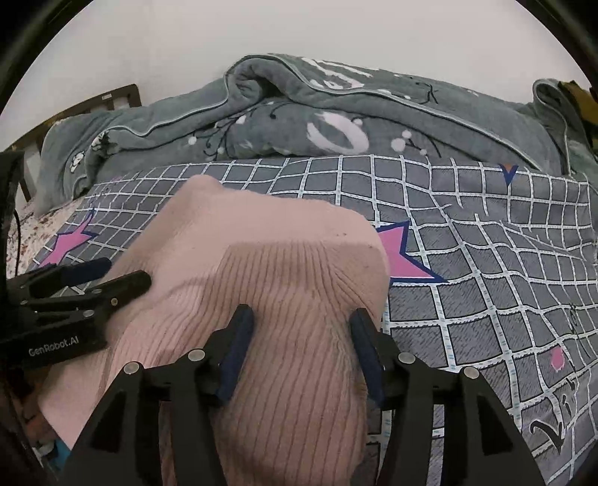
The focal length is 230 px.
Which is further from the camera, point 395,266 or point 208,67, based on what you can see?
point 208,67

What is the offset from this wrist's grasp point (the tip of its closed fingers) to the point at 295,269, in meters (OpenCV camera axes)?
(-0.006, -0.028, 0.007)

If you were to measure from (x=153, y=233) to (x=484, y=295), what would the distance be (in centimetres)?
27.7

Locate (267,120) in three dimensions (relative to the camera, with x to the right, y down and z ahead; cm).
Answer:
(-5.6, -21.0, 31.6)

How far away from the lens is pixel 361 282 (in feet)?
0.43

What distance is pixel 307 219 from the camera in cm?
17.2

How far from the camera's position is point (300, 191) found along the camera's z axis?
258mm

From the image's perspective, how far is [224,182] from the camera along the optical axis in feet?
1.00

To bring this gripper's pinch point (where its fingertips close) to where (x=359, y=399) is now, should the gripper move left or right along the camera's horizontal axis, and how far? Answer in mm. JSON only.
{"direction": "right", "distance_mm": 23}

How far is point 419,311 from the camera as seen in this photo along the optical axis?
14.5 centimetres

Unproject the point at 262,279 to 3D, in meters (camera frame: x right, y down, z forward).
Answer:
(-0.023, 0.014, 0.132)

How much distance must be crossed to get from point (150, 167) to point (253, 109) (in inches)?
9.45

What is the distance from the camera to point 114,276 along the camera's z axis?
0.430ft

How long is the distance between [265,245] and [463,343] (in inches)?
5.82

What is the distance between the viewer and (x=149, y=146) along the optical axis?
0.36 metres

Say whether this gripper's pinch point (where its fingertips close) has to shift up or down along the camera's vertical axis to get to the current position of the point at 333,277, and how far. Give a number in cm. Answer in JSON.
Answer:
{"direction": "up", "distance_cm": 2.4}

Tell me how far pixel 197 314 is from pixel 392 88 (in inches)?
16.67

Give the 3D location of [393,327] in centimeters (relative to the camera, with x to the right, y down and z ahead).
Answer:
(5.9, 4.8, 13.9)

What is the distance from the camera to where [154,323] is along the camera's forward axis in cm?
10.5

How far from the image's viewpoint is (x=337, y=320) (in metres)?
0.11

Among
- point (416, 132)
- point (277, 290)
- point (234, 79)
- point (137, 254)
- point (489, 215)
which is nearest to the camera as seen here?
point (277, 290)

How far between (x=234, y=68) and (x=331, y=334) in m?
0.45

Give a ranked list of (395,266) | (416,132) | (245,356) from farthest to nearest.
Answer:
(416,132)
(395,266)
(245,356)

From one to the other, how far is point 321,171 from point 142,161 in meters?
0.38

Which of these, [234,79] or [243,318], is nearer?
[243,318]

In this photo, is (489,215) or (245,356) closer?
(245,356)

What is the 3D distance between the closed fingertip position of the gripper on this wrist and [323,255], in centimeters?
4.0
